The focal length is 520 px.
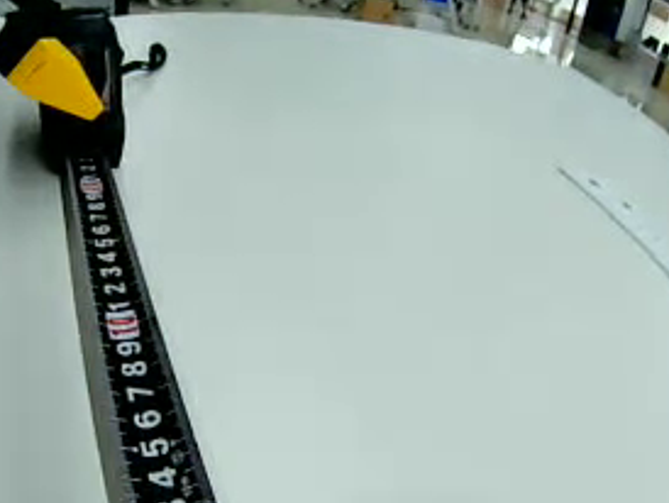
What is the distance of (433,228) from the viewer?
279mm

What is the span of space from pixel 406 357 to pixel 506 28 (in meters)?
5.465

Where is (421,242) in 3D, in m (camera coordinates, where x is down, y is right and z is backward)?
(-0.005, 0.045, -0.265)

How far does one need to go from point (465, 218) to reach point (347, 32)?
0.437 m

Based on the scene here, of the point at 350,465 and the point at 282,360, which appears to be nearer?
the point at 350,465

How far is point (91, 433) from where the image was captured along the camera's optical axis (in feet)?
0.452

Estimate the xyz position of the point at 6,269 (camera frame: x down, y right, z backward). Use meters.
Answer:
(0.004, -0.135, -0.184)

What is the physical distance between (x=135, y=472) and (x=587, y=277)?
10.64 inches

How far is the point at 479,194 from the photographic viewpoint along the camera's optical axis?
331mm

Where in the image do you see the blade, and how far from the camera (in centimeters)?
(147, 421), 13.6 centimeters

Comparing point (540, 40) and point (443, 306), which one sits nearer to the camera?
point (443, 306)

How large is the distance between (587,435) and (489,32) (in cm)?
521.8

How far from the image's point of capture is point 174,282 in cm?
20.0

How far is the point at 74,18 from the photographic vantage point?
23.4 centimetres

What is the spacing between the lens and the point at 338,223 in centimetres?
26.0

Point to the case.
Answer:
(64, 145)

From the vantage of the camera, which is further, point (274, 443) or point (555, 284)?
point (555, 284)

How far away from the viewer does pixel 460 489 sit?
0.156 m

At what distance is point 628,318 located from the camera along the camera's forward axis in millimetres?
268
